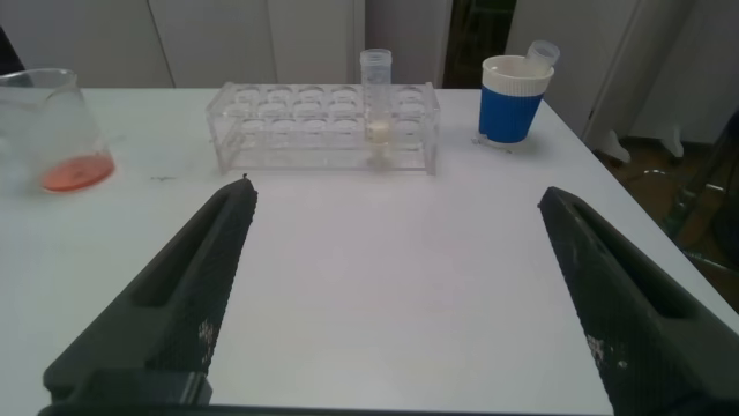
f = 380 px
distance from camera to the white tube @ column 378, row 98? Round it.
38 cm.
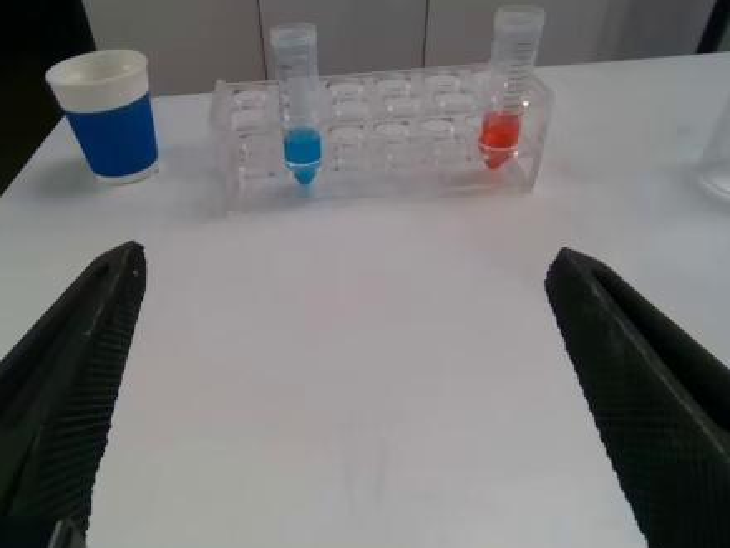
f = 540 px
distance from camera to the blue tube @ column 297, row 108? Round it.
38 cm.
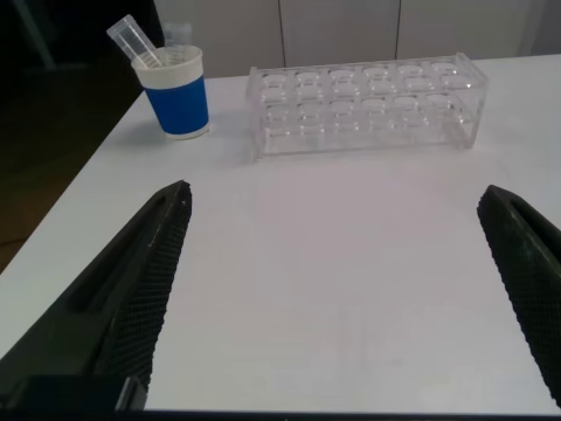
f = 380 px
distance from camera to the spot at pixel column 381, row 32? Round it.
127 cm.
